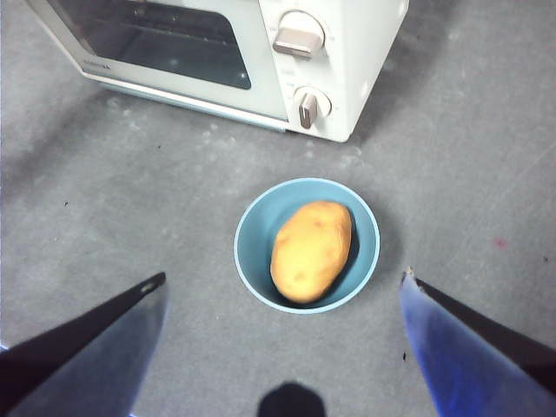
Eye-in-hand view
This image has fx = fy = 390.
- does the surface at (x=414, y=135) sit further than 600 mm away from the lens
True or false?
- False.
- does the surface at (x=224, y=255) sit further than 500 mm away from the lens
True or false?
- False.
- does the surface at (x=361, y=195) sit further than 160 mm away from the lens
True or false?
- True.
